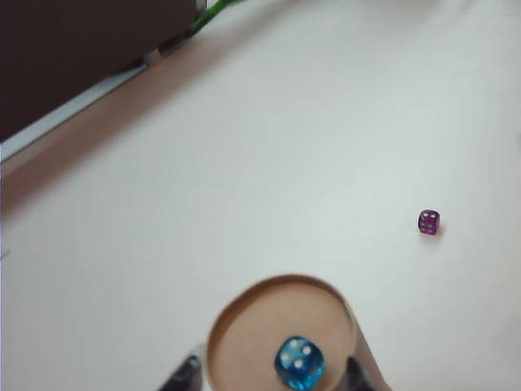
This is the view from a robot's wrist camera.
(1) Measure the width of the blue dice seen at (300, 360) from the image. [millimeters] Return JSON.
Solution: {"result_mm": 15}
